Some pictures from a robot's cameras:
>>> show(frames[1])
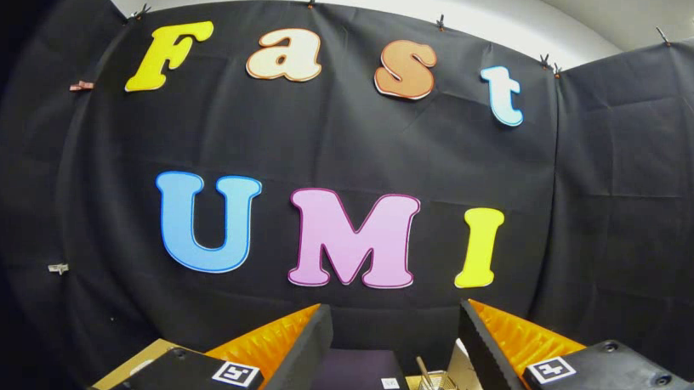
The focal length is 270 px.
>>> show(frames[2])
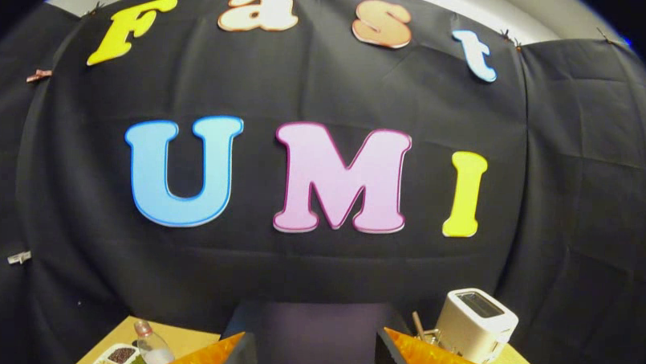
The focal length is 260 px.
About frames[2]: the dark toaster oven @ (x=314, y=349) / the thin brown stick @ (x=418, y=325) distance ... 31 centimeters
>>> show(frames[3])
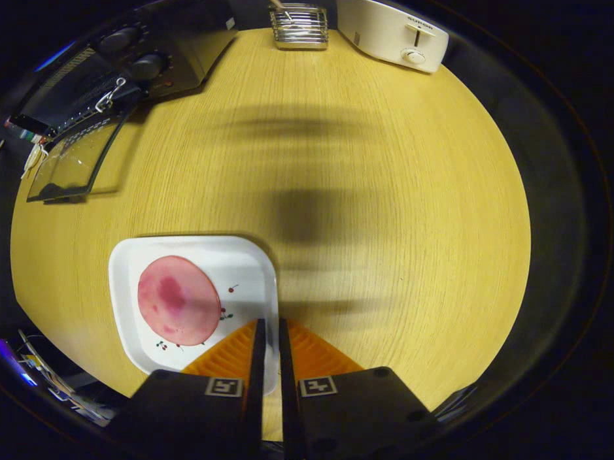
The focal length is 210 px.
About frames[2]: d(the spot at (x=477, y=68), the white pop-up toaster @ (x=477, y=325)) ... 97 centimeters
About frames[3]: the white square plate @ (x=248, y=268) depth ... 15 centimeters
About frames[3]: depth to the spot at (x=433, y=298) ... 15 centimeters
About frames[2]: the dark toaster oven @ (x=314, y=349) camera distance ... 35 centimeters
